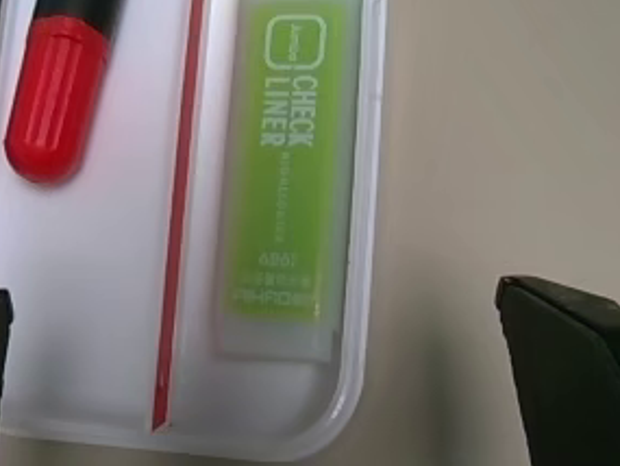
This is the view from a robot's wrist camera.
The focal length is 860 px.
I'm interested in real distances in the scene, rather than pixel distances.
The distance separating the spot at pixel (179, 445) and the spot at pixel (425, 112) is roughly 8.4 centimeters.
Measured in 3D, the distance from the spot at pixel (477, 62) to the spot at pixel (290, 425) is 8.3 centimeters.
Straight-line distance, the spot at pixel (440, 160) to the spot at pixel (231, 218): 4.5 centimeters.
